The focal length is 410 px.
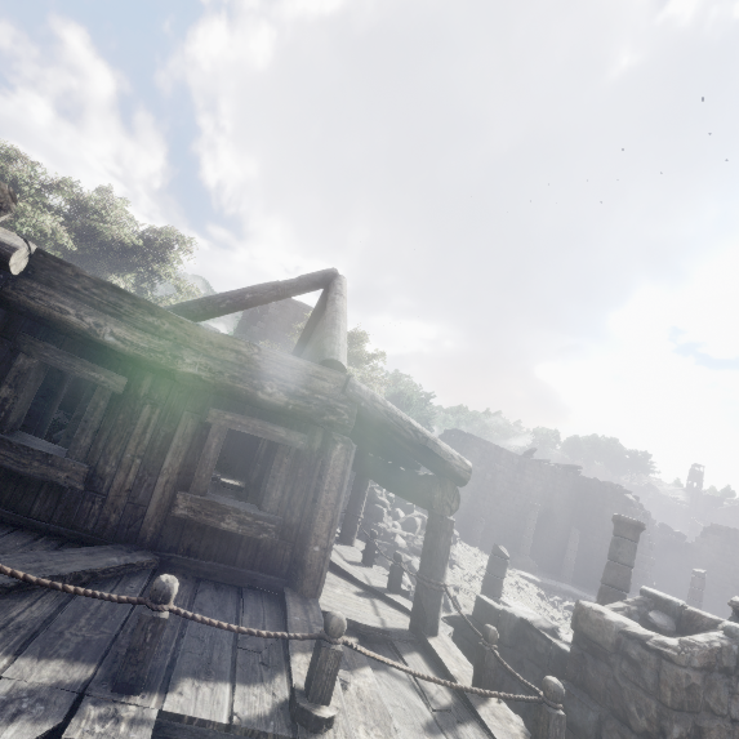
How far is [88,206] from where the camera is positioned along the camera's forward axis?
18.1 metres

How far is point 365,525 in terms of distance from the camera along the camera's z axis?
544 inches

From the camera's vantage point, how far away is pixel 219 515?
17.0 ft

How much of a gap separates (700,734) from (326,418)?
5.46 metres

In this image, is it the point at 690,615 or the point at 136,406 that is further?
the point at 690,615

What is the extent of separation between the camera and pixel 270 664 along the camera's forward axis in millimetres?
3902

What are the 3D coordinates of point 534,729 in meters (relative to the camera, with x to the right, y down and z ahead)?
(1.55, 3.41, 3.95)

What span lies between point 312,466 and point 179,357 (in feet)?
7.52

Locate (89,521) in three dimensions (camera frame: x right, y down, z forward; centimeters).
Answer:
(-334, 182, 482)

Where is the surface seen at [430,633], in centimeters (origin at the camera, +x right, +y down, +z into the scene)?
(86, 381, 595)

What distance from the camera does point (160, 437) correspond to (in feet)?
17.1

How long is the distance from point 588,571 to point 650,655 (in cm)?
2675

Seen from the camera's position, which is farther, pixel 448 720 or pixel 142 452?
pixel 142 452

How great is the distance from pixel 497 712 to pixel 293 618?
2.46 metres

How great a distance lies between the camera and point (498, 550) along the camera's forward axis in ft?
38.7

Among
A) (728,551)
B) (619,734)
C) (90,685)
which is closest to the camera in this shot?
(90,685)

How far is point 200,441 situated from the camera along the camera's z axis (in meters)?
5.35

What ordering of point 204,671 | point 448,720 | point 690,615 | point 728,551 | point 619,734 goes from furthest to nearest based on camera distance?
point 728,551 > point 690,615 > point 619,734 > point 448,720 > point 204,671

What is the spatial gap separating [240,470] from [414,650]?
9.82m

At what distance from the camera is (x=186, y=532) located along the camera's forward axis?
5.14m

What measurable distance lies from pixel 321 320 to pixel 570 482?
1042 inches

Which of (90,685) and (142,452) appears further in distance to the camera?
(142,452)

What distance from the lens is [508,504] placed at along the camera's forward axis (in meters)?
27.8
